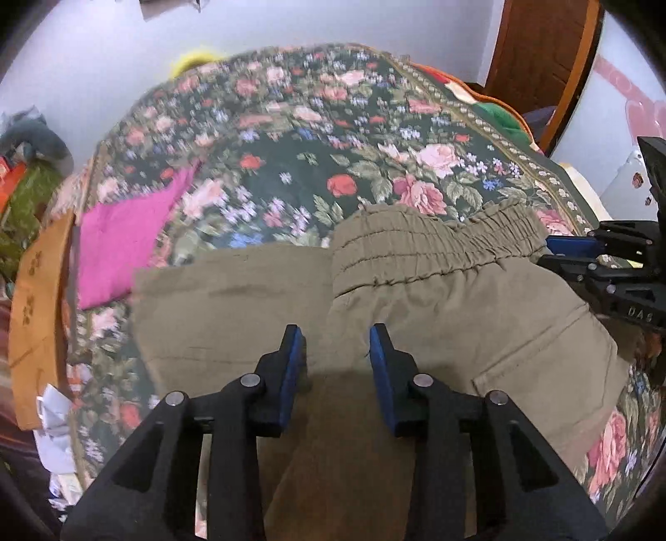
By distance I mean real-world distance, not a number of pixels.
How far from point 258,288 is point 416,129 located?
301 millimetres

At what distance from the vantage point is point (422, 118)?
31.5 cm

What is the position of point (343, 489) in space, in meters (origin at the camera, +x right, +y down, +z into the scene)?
(0.004, 0.090, 0.075)

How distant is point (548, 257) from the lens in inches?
5.68

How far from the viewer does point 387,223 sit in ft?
0.486

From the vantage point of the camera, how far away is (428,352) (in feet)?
0.359

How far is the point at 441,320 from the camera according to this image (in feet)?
0.387

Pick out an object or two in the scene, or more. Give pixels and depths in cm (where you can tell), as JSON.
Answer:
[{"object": "olive pants", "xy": [437, 299], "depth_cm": 12.5}, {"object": "orange-brown sheet", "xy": [36, 299]}, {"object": "pink cloth", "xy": [125, 245], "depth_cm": 27.2}]

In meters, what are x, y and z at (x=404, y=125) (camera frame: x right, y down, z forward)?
(0.098, -0.201, 0.311)

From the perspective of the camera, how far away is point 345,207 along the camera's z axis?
0.215m

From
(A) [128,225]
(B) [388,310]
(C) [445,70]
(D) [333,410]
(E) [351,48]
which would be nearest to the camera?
(D) [333,410]

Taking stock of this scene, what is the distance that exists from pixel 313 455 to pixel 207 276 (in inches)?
4.65

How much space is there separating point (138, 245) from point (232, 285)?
0.255m

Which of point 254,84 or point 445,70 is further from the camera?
point 445,70

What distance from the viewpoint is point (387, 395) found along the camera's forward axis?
0.076m

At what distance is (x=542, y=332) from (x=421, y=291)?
0.245 feet

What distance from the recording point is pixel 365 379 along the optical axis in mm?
104

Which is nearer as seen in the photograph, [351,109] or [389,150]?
[389,150]
